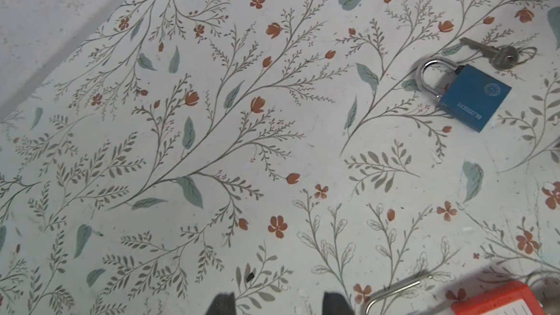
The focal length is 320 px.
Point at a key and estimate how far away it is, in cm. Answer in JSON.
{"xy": [504, 56], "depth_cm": 24.9}
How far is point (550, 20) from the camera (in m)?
0.248
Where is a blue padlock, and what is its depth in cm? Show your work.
Position in the image: (475, 95)
Opposite edges: (445, 109), (471, 66)
Size in the image = sqrt((471 - 445)**2 + (109 - 66)**2) = 50 px
Real size ~ 3.7 cm
Distance = focal length * real size / size in the image = 320 * 3.7 / 50 = 23.7 cm
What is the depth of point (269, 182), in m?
0.284
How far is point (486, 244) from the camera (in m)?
0.223
